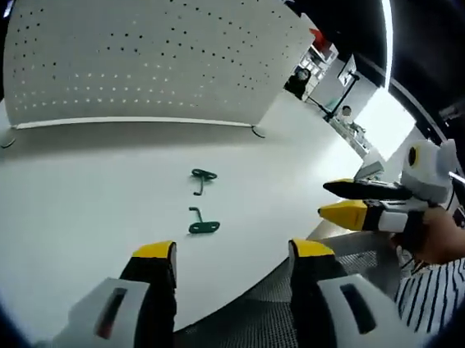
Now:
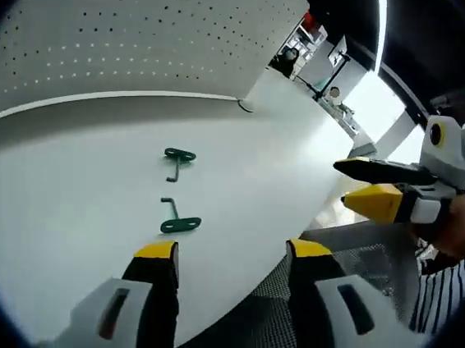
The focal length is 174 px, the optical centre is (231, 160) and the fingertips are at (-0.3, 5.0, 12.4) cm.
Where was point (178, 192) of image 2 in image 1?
[203, 203]
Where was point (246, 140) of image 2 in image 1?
[259, 163]
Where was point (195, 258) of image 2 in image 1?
[214, 253]
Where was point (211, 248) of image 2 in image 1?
[227, 247]
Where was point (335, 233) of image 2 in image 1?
[332, 241]
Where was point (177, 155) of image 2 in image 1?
[201, 175]
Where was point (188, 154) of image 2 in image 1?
[210, 174]
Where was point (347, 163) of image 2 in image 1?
[333, 184]
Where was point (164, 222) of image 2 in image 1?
[192, 224]
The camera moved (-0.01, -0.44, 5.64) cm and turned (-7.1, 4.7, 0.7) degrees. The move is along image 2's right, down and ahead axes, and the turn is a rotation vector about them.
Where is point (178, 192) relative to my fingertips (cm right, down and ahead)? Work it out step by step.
Same point in image 1: (203, 203)
Lens distortion: small
Corrected for the turn = (203, 203) rotated by (7.1, -4.7, -0.7) degrees = (189, 182)
Parallax in x = 189 - 178 = 11 px
Pixels from centre = 189 - 231 = -42 px
Depth = (focal length * move right - pixels from centre * move ahead) / parallax = (174 * (-0.01) - (-42) * 5.64) / 11 = (-1.74 - (-236.88)) / 11 = 235.14 / 11 = 21.4 cm
Right of the camera ~ -6.8 cm
Down from the camera ~ 4.1 cm
From the fingertips = (right, down, depth) - fingertips = (-6.8, 4.1, 21.4) - (-0.3, 5.0, 12.4) = (-6.5, -0.9, 9.0) cm
Between the fingers? no
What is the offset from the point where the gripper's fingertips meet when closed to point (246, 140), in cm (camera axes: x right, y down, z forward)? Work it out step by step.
Same point in image 1: (259, 163)
Lens distortion: small
Corrected for the turn = (259, 163) rotated by (7.1, -4.7, -0.7) degrees = (245, 141)
Parallax in x = 245 - 246 = -1 px, too small to triangulate
Depth ~ 36.2 cm
Right of the camera = (x - centre x) * depth / focal length = (246 - 231) * 36.2 / 174 = 3.1 cm
Down from the camera = (y - centre y) * depth / focal length = (140 - 160) * 36.2 / 174 = -4.2 cm
From the fingertips = (right, down, depth) - fingertips = (3.1, -4.2, 36.2) - (-0.3, 5.0, 12.4) = (3.4, -9.2, 23.8) cm
Between the fingers? no
